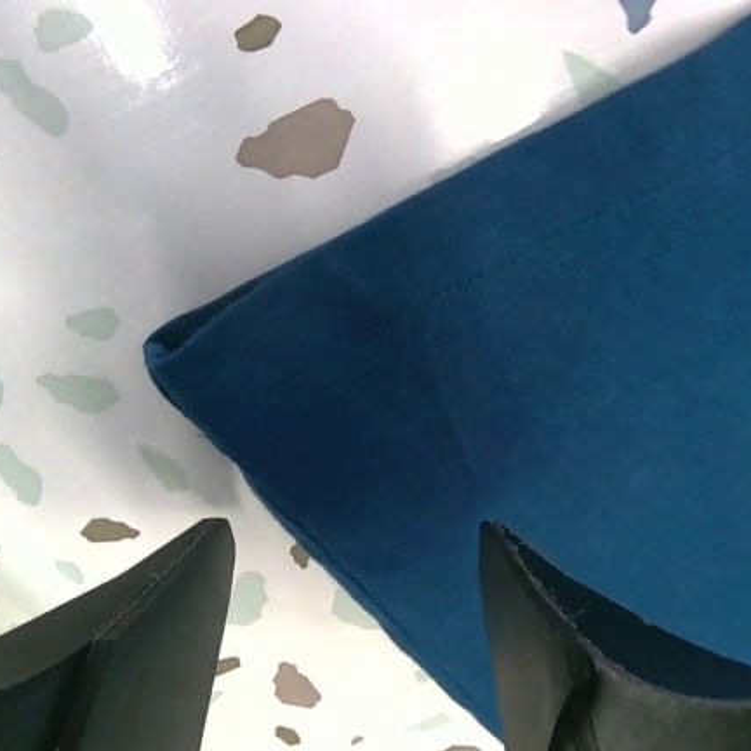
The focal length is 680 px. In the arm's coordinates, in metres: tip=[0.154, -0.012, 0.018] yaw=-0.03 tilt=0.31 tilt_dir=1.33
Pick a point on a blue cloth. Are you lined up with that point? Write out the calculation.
Blue cloth: pixel (640, 343)
Spot straight below the gripper: (351, 503)
Error right in the image ≈ 0.062 m
Error up in the image ≈ 0.039 m
Image right, in the arm's axes = (cos(yaw), sin(yaw)) = (cos(-0.03), sin(-0.03)) = (1.000, -0.030)
Image up, in the arm's axes = (-sin(yaw), cos(yaw)) = (0.030, 1.000)
Move = error right * image right + error up * image up = 0.062 * (1.000, -0.030) + 0.039 * (0.030, 1.000) = (0.063, 0.037) m
Goal = tip + move = (0.154, -0.012) + (0.063, 0.037) = (0.217, 0.025) m
Distance to move = sqrt(0.063^2 + 0.037^2) = 0.073 m
Lined up (within 0.02 m)? 0.073 >= 0.02, so no
